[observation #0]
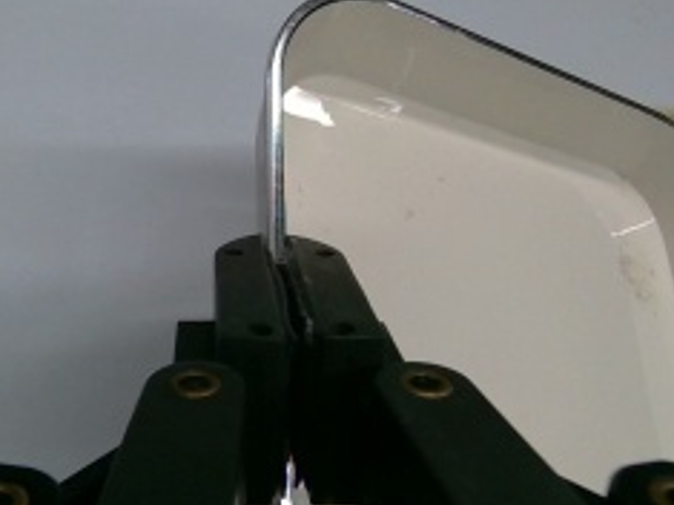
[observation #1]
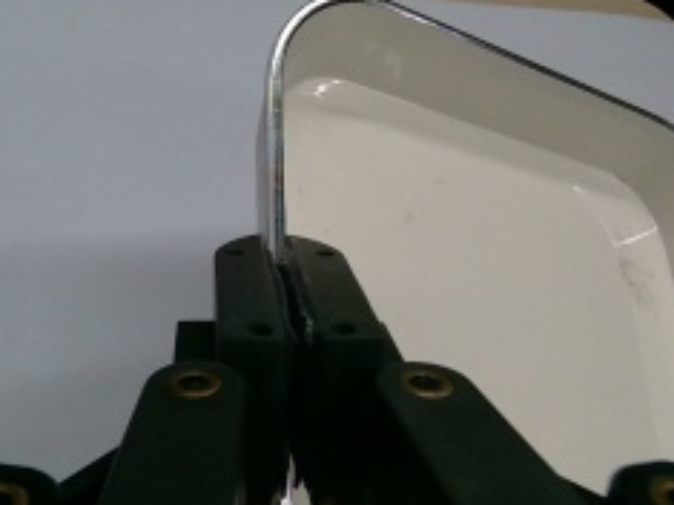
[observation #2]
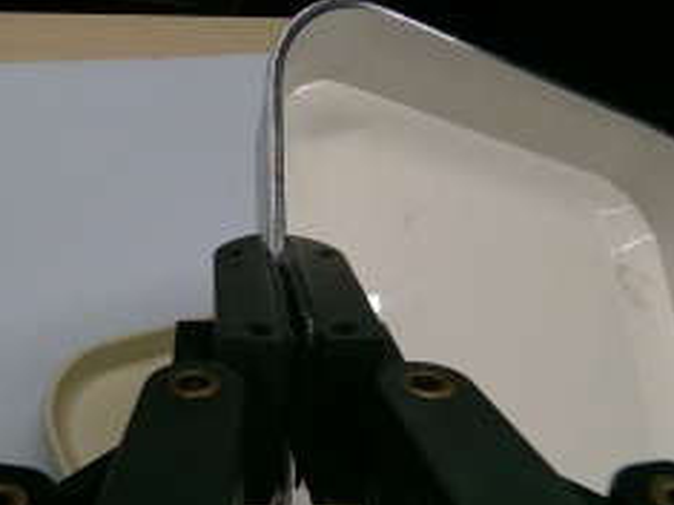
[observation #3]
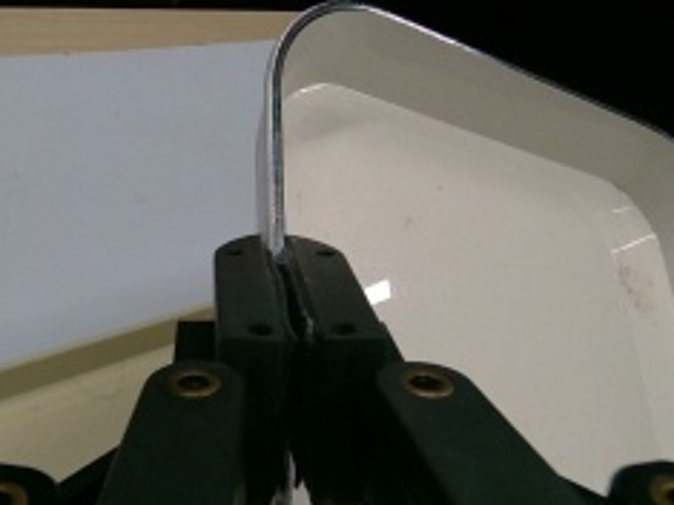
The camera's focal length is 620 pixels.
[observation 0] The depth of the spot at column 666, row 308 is 24.0 cm.
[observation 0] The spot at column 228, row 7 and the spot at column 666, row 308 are 19.6 cm apart.
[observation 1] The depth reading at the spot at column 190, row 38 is 33.9 cm.
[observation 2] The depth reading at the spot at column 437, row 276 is 17.5 cm.
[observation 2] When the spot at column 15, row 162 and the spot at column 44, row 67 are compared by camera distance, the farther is the spot at column 44, row 67.
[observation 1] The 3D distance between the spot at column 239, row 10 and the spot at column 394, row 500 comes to 35.9 cm.
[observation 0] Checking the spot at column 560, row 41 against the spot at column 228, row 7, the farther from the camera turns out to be the spot at column 560, row 41.
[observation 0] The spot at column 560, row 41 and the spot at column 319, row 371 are 29.8 cm apart.
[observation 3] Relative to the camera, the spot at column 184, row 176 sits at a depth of 34.6 cm.
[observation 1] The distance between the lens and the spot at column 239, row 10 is 37.9 cm.
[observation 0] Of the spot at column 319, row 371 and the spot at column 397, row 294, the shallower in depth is the spot at column 319, row 371.
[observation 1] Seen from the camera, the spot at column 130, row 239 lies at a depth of 23.3 cm.
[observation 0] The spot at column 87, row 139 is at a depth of 18.3 cm.
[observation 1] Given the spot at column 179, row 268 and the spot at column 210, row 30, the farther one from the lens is the spot at column 210, row 30.
